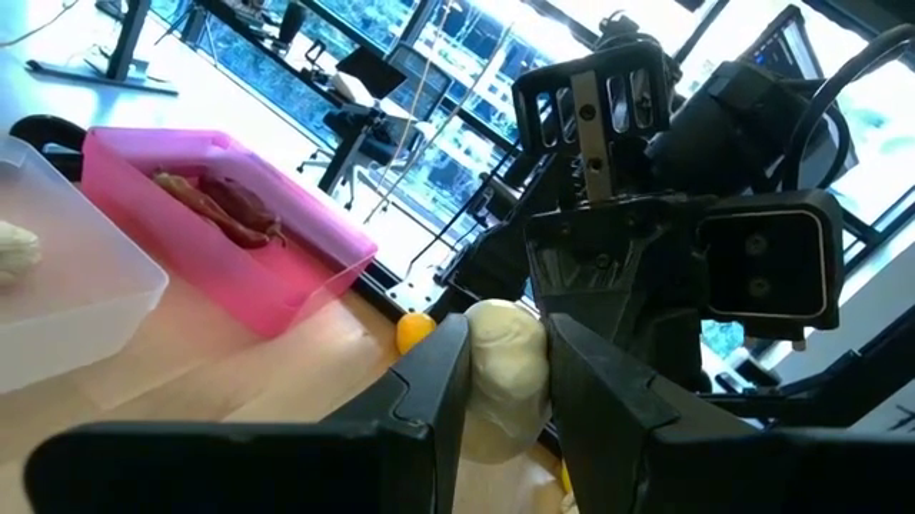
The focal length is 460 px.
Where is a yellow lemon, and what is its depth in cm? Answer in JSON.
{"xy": [415, 326], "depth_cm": 52.8}
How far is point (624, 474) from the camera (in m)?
0.067
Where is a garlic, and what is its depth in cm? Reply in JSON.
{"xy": [20, 249], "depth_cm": 30.8}
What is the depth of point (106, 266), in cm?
33.3
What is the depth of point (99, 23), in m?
2.935
